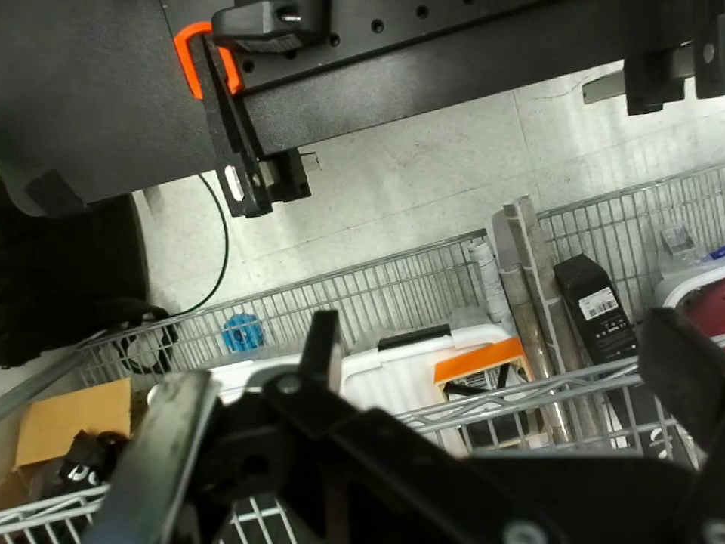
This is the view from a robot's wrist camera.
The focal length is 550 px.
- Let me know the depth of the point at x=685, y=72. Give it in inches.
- I'd estimate 11.5 in.
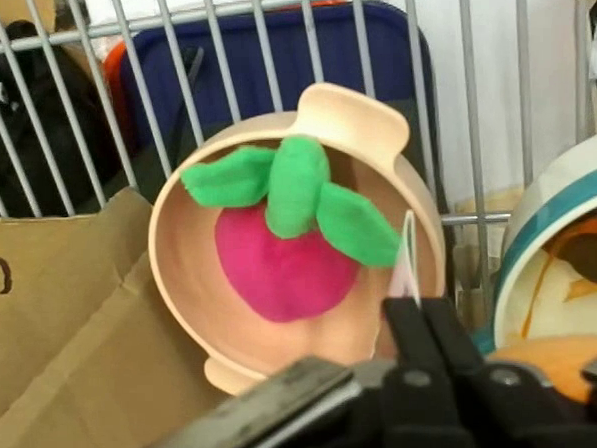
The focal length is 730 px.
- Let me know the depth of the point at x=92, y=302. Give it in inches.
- I'd estimate 11.6 in.
